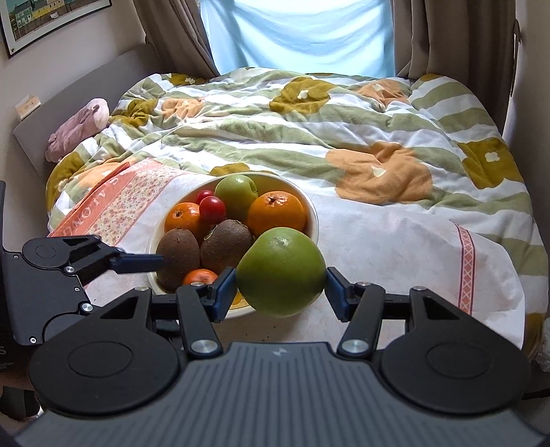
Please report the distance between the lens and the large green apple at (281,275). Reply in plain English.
Estimated at 11.8cm.
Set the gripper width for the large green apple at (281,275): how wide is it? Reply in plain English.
I'd say 4.2cm.
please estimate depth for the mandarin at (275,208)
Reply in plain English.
26.1cm or so.
